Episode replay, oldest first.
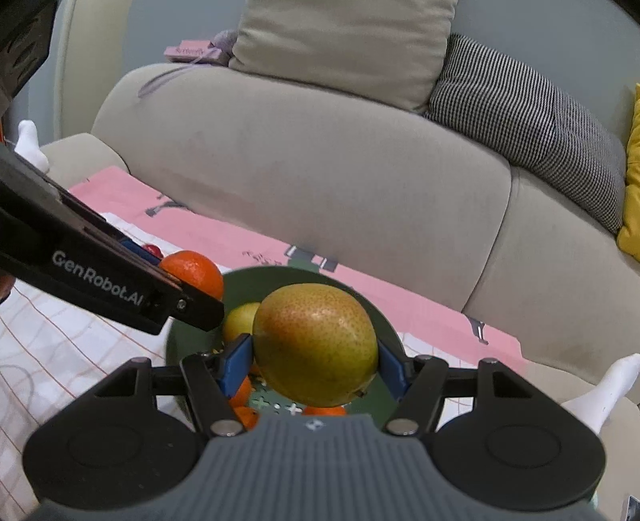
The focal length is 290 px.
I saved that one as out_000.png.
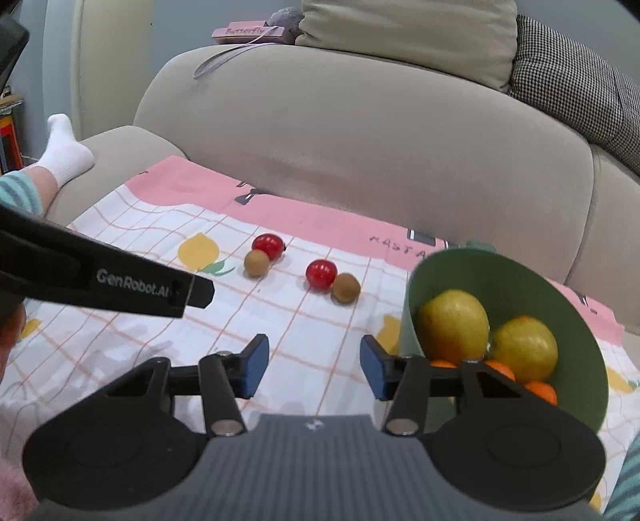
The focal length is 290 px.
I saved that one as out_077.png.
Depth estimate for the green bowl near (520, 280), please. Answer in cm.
24.4 cm.
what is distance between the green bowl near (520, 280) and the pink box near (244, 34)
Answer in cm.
69.4 cm.
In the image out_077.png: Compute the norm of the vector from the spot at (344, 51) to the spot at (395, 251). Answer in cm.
38.9 cm.
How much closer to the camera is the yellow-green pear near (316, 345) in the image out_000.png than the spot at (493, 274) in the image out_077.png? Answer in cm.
13.6 cm.
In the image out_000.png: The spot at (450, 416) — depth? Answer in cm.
29.9 cm.
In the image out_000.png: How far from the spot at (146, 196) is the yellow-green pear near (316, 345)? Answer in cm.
55.0 cm.
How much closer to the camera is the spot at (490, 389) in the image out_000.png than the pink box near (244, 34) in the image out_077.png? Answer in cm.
44.0 cm.
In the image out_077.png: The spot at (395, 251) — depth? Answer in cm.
38.1 cm.
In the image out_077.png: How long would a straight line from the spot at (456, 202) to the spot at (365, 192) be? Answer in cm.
14.4 cm.
